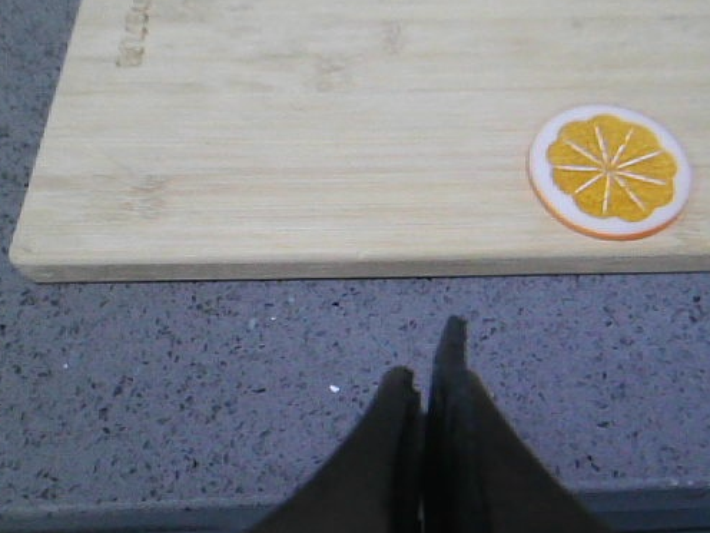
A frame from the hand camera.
Prompt: Tell me if the orange slice is wider than 0.1 metres.
Response: No.

Prompt: What depth would a depth sensor at the camera report for the orange slice?
Response: ~0.253 metres.

Prompt: What's the camera's distance to the cutting board?
Response: ~0.270 metres.

